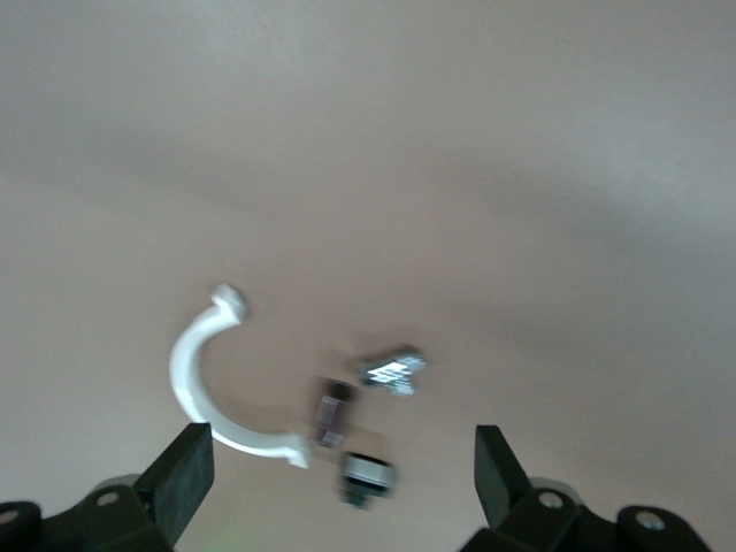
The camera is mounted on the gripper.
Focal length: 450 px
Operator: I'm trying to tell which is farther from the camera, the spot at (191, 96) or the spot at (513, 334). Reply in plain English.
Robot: The spot at (513, 334).
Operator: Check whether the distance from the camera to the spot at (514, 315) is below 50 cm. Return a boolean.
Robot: true
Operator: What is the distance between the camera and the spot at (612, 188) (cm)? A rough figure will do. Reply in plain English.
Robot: It's roughly 36 cm from the lens.
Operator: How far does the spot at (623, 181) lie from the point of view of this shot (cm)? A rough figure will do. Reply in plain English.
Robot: I'd estimate 35 cm.
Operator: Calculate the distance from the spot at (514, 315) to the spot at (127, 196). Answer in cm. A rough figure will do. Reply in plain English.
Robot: About 36 cm apart.
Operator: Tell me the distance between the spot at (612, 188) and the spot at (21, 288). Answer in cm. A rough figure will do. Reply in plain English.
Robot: Looks like 55 cm.
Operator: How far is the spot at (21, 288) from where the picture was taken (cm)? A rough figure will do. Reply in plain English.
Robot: The spot at (21, 288) sits about 43 cm away.
